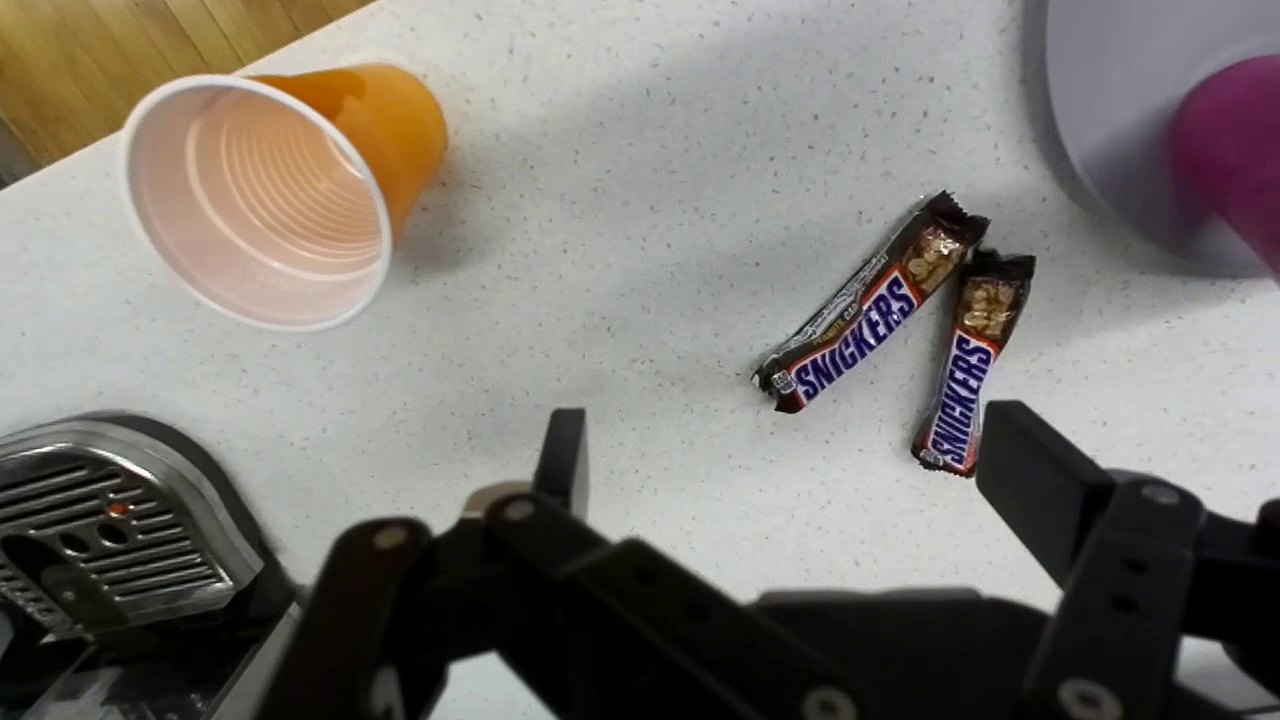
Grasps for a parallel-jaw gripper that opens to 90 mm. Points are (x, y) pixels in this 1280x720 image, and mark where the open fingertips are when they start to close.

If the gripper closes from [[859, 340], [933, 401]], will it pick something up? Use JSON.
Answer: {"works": false, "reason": "finger_hits_object"}

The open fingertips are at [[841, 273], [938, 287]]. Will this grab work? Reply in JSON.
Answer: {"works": true}

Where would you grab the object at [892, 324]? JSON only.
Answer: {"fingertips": [[810, 287], [921, 318]]}

